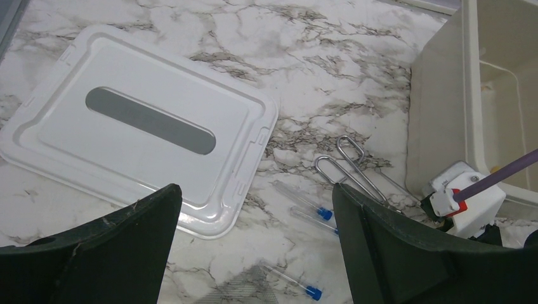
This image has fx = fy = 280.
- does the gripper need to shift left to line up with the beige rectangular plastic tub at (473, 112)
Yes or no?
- No
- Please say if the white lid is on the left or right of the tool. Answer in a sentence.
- With respect to the fingers, the white lid is located on the left.
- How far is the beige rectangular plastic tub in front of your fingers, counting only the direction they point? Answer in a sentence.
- To be level with the beige rectangular plastic tub, the gripper must still advance 0.14 m.
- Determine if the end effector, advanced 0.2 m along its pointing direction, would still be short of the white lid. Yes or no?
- No
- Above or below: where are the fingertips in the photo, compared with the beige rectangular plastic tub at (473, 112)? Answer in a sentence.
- The fingertips appear below the beige rectangular plastic tub at (473, 112) in the photo.
